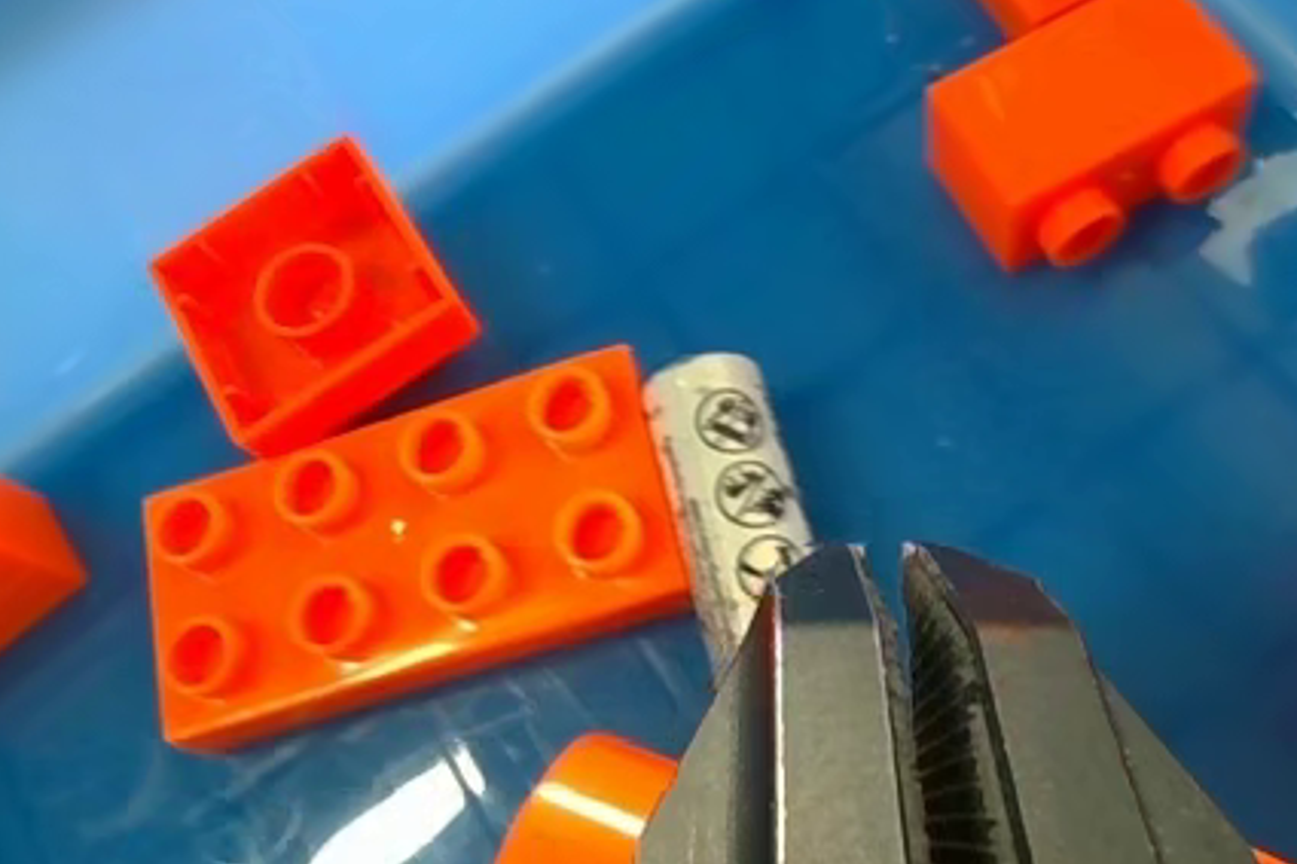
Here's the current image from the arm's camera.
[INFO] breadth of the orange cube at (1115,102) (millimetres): 23
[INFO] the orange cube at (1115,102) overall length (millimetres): 35
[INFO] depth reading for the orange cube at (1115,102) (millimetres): 136
